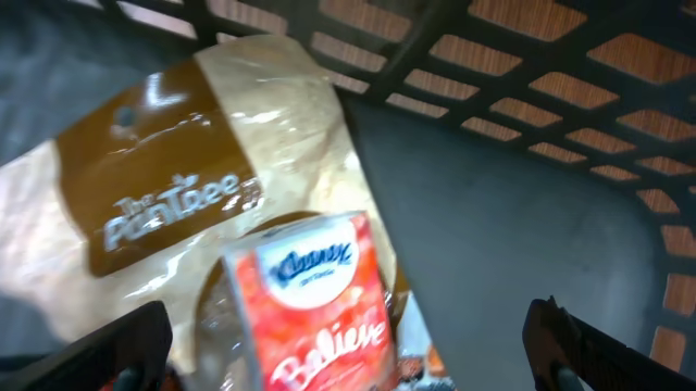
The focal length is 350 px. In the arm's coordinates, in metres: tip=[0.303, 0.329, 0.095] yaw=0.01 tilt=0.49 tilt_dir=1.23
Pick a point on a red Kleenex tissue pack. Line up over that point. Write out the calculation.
Red Kleenex tissue pack: at (314, 305)
Spot straight below the gripper: (332, 295)
Gap right in the image ≈ -0.006 m
Gap up in the image ≈ -0.003 m
Image right, in the arm's axes = (cos(yaw), sin(yaw)) = (cos(0.01), sin(0.01)) = (1.000, 0.010)
Image up, in the arm's axes = (-sin(yaw), cos(yaw)) = (-0.010, 1.000)
Move = gap right × image right + gap up × image up = -0.006 × (1.000, 0.010) + (-0.003) × (-0.010, 1.000) = (-0.006, -0.003) m
New position = tip + move = (0.303, 0.329) + (-0.006, -0.003) = (0.297, 0.326) m
Length of the move = √((-0.006)² + (-0.003)²) = 0.007 m
Already lined up (within 0.02 m)? 0.007 < 0.02, so yes
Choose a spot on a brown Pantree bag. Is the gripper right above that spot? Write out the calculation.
Brown Pantree bag: at (185, 185)
Spot straight below the gripper: (332, 295)
Gap right in the image ≈ -0.054 m
Gap up in the image ≈ 0.038 m
Image right, in the arm's axes = (cos(yaw), sin(yaw)) = (cos(0.01), sin(0.01)) = (1.000, 0.010)
Image up, in the arm's axes = (-sin(yaw), cos(yaw)) = (-0.010, 1.000)
Move = gap right × image right + gap up × image up = -0.054 × (1.000, 0.010) + 0.038 × (-0.010, 1.000) = (-0.054, 0.037) m
New position = tip + move = (0.303, 0.329) + (-0.054, 0.037) = (0.249, 0.366) m
Length of the move = √((-0.054)² + 0.037²) = 0.065 m
Lined up (within 0.02 m)? 0.065 ≥ 0.02, so no
